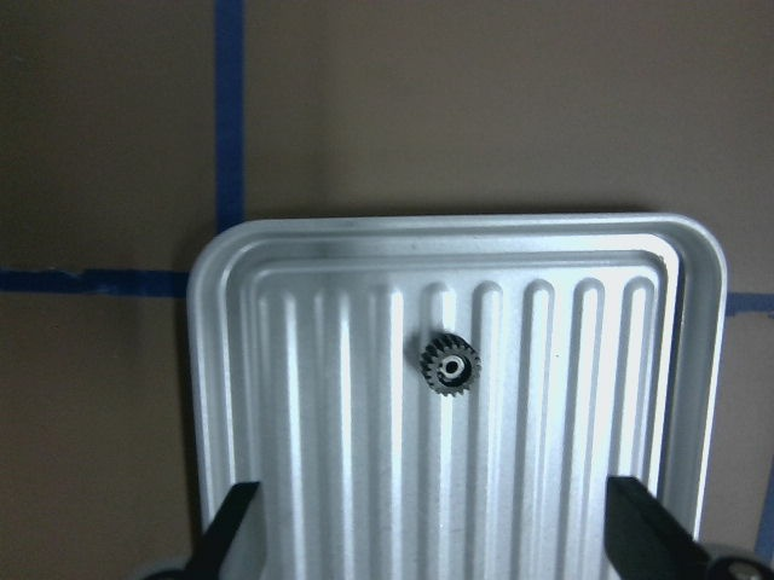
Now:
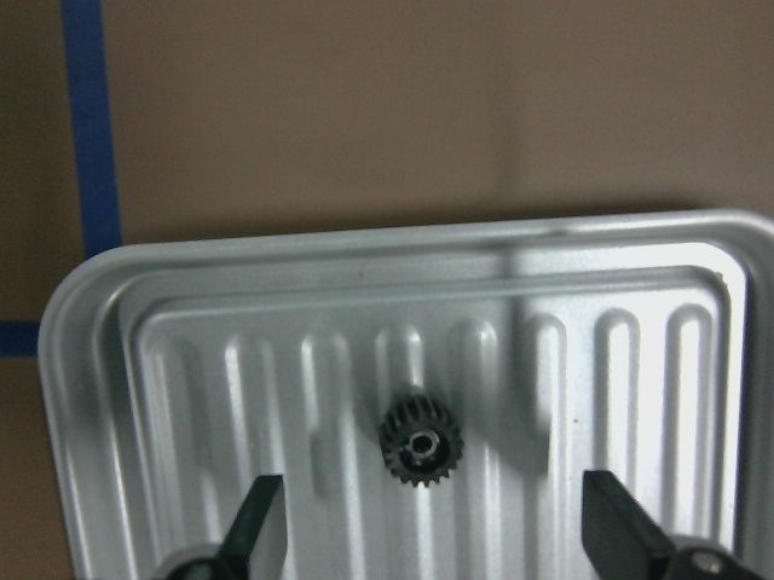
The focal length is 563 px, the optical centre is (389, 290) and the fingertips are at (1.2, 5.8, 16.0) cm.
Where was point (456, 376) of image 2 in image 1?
[476, 321]
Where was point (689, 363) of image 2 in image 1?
[637, 317]
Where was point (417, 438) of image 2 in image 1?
[449, 362]
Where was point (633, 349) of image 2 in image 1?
[599, 307]
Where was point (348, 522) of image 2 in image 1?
[392, 424]
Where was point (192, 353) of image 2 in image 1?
[290, 299]
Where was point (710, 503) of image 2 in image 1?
[647, 417]
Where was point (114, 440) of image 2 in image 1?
[227, 361]
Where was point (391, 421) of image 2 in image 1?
[431, 350]
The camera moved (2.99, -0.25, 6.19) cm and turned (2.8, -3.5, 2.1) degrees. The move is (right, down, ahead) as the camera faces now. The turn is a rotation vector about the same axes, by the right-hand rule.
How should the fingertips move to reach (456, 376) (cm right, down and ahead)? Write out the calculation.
Match in image 1: (476, 321)
Lens distortion: small
Corrected for the turn = (476, 321) rotated by (-2.8, 3.5, -2.1) degrees = (514, 345)
Disparity in x = 514 − 456 = 58 px
Pixels from centre = 514 − 389 = 125 px
Depth = (focal length × move right − pixels from centre × move ahead) / disparity = (563 × 2.99 − 125 × 6.19) / 58 = (1683.37 − 773.75) / 58 = 909.62 / 58 = 15.7 cm
Right of the camera = (x − centre x) × depth / focal length = (456 − 389) × 15.7 / 563 = 1.9 cm
Down from the camera = (y − centre y) × depth / focal length = (376 − 290) × 15.7 / 563 = 2.4 cm
Offset = (right, down, depth) − fingertips = (1.9, 2.4, 15.7) − (1.2, 5.8, 16.0) = (0.7, -3.4, -0.3) cm
If I closed now, would that point be between the fingertips? no
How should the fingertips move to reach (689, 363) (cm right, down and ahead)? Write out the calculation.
Match in image 1: (637, 317)
Lens distortion: small
Corrected for the turn = (637, 317) rotated by (-2.8, 3.5, -2.1) degrees = (682, 336)
Disparity in y = 336 − 363 = -27 px
Pixels from centre = 336 − 290 = 46 px
Depth = (focal length × move down − pixels from centre × move ahead) / disparity = (563 × (-0.25) − 46 × 6.19) / (-27) = (-140.75 − 284.74) / (-27) = -425.49 / (-27) = 15.8 cm
Right of the camera = (x − centre x) × depth / focal length = (689 − 389) × 15.8 / 563 = 8.4 cm
Down from the camera = (y − centre y) × depth / focal length = (363 − 290) × 15.8 / 563 = 2.0 cm
Offset = (right, down, depth) − fingertips = (8.4, 2.0, 15.8) − (1.2, 5.8, 16.0) = (7.2, -3.8, -0.2) cm
If I closed now, would that point be between the fingertips? no
